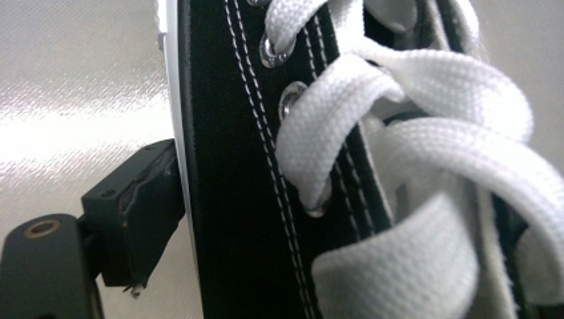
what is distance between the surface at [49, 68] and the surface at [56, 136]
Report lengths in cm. 6.7 centimeters.
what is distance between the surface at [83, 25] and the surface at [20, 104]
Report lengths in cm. 9.7 centimeters.
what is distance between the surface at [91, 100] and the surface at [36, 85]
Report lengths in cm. 5.0 centimeters.
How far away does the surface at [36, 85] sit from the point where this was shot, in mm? 278 millimeters.
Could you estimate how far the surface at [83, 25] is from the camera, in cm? 29.0 centimeters.
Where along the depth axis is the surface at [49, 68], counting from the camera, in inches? 11.1 inches.
